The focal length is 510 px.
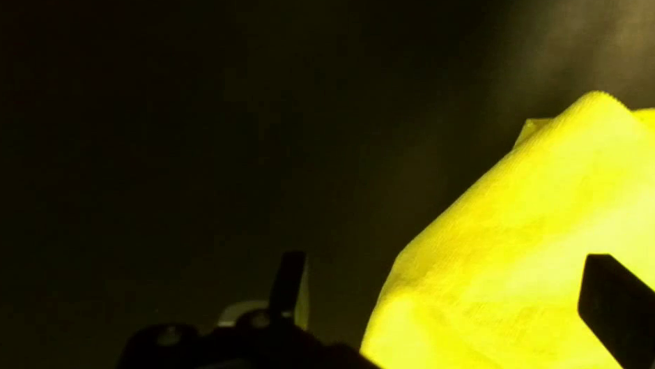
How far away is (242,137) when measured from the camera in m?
0.387

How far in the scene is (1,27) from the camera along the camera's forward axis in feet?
1.565

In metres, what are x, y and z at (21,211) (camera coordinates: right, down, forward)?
(-0.255, 0.023, 0.438)

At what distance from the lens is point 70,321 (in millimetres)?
407

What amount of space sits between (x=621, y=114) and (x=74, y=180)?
0.402 m

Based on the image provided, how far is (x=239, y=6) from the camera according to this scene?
1.332 ft

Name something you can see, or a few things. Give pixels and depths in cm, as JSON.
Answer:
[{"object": "towel", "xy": [543, 238], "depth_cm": 28.4}]

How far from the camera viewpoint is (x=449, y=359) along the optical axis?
0.969 ft

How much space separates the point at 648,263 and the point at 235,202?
0.268 meters

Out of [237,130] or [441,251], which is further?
[237,130]

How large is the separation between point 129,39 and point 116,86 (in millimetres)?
40

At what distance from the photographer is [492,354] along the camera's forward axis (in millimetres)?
279

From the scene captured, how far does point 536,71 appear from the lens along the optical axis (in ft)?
1.083

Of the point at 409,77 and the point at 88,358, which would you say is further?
the point at 88,358

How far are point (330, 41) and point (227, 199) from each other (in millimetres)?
139

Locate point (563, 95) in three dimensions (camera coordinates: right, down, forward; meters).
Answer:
(0.151, -0.057, 0.323)

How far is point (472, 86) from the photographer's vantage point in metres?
0.341

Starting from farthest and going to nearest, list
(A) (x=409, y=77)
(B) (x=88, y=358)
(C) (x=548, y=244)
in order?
(B) (x=88, y=358) > (A) (x=409, y=77) > (C) (x=548, y=244)
